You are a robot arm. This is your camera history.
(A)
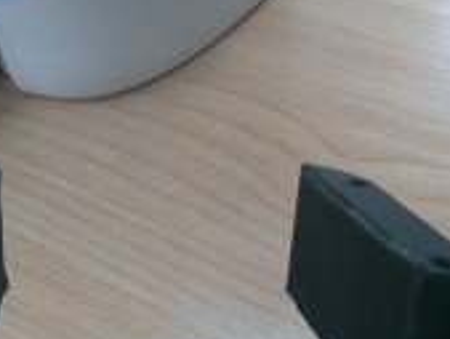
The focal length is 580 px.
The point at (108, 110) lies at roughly 205 mm from the camera.
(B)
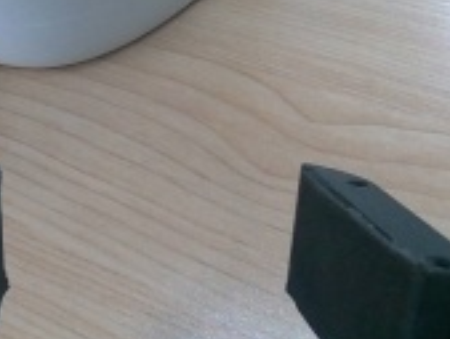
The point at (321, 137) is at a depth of 183 mm.
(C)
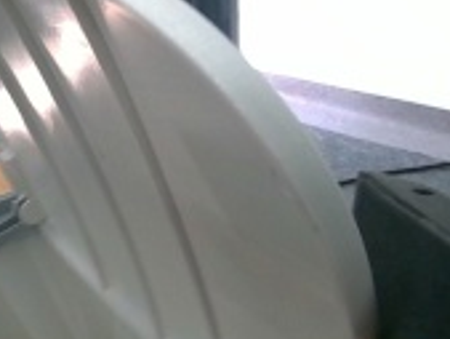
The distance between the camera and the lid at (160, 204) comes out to 139 mm.
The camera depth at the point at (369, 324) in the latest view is 96 mm.
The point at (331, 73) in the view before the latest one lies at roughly 201 mm from the camera.
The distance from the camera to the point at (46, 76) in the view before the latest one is 200 mm.
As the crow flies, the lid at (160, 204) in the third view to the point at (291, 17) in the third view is 1750 mm.
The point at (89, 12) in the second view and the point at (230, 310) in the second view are 105 mm apart.
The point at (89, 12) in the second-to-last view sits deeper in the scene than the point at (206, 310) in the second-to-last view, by 39 mm.
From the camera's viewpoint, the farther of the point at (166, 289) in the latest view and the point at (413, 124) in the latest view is the point at (413, 124) in the latest view.
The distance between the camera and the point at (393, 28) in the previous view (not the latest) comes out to 215 mm.
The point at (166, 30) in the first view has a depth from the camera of 199 mm.
